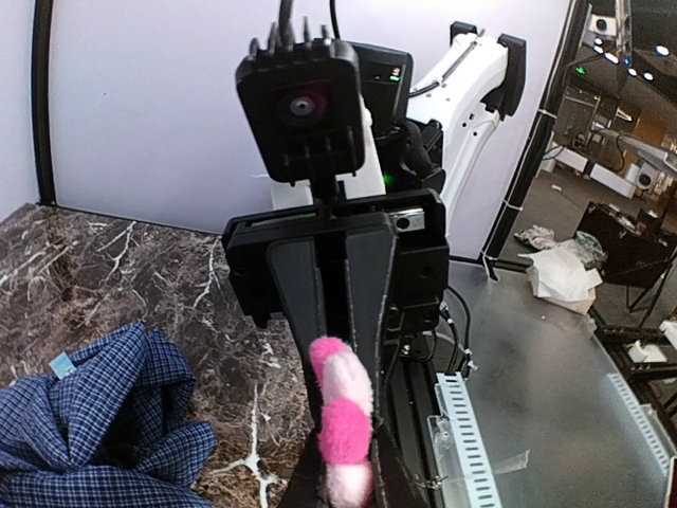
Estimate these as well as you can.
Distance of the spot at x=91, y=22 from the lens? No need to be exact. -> 0.49 metres
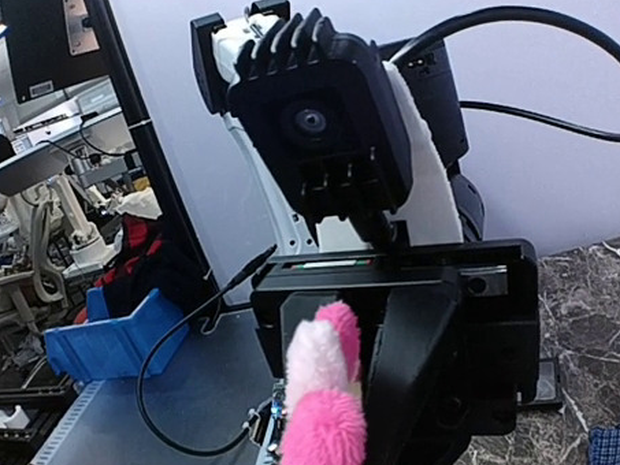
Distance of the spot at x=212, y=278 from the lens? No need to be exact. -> 0.81 metres
